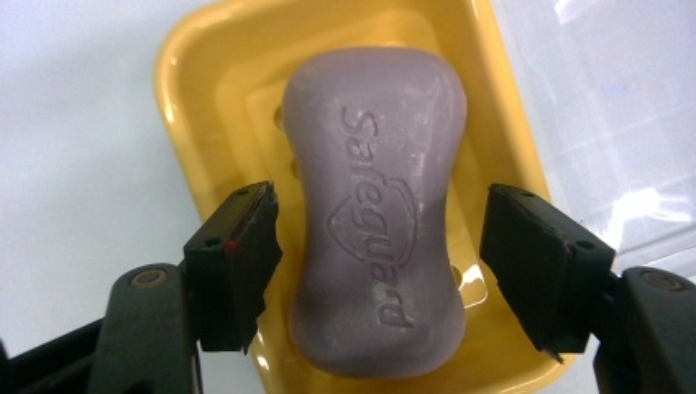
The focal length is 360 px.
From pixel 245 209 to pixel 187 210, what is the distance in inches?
2.44

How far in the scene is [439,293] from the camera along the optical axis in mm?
84

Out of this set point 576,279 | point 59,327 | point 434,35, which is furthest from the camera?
point 59,327

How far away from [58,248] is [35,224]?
0.040 feet

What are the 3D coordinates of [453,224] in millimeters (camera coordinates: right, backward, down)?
(37, -121, 9)

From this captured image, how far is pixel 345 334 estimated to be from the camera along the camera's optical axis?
0.083 meters

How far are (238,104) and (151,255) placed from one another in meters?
0.066

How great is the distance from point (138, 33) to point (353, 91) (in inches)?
3.80

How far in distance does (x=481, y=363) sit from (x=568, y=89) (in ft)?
0.325

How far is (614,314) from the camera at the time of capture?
6.3cm

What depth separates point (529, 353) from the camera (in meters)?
0.106

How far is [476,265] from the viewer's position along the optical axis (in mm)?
123

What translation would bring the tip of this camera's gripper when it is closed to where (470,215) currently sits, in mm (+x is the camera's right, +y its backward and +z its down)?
(31, -7, 0)

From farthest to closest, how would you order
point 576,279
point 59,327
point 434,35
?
point 59,327 > point 434,35 > point 576,279

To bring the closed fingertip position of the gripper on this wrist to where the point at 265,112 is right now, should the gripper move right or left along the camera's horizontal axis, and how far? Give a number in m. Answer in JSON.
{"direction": "left", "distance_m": 0.038}

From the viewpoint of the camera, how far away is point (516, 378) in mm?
102

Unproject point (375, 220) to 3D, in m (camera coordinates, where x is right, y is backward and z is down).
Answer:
(0.007, -0.081, 0.006)

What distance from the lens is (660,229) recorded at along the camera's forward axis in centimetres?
13.0

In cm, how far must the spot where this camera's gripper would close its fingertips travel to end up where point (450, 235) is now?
2.8

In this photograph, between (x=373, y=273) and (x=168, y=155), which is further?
(x=168, y=155)

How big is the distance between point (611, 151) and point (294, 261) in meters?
0.120

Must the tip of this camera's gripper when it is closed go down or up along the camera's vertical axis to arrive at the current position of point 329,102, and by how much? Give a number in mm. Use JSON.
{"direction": "up", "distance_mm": 27}

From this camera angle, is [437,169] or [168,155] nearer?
[437,169]

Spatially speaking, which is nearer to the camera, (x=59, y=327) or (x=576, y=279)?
(x=576, y=279)

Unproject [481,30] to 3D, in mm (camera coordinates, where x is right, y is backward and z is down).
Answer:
(35, -92, -43)

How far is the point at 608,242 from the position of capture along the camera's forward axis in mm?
131

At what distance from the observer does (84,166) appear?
13.0cm
